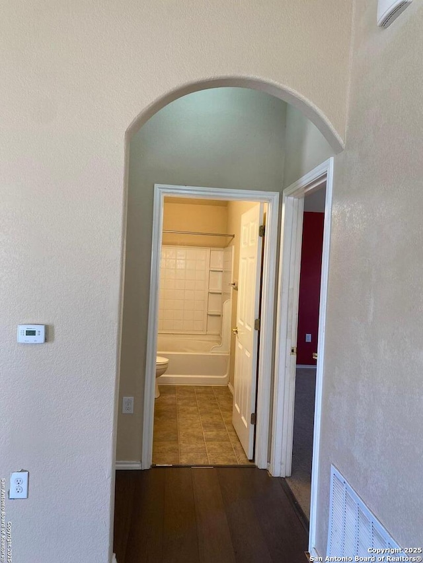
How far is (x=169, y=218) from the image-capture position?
564cm

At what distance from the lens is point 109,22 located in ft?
5.39

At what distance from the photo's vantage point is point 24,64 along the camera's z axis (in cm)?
162

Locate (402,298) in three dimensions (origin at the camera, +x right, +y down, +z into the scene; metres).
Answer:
(0.64, 0.06, 1.29)

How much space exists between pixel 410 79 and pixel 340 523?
1.75m

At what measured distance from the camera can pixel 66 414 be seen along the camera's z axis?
1.65m

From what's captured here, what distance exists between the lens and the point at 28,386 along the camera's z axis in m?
1.63

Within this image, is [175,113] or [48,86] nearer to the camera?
[48,86]

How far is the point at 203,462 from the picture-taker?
2908 millimetres

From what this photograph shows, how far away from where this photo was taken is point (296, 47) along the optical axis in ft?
5.66

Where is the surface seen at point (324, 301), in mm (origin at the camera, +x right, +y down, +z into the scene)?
(568, 99, 1938)

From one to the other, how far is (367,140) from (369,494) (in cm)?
137

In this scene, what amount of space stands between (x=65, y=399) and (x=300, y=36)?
190cm

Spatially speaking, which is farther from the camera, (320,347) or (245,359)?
(245,359)

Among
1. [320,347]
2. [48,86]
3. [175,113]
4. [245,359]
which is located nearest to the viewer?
[48,86]

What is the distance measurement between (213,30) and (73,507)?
7.04 ft

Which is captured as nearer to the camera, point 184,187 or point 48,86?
point 48,86

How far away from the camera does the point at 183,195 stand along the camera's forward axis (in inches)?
109

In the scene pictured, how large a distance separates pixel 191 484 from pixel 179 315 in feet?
10.8

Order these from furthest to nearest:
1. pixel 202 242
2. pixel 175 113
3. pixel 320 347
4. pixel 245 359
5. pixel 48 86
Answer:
pixel 202 242 → pixel 245 359 → pixel 175 113 → pixel 320 347 → pixel 48 86

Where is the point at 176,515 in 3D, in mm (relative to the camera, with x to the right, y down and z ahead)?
(-205, 1383, 2279)

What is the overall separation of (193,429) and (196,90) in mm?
2827

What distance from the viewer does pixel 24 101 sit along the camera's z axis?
5.31 feet
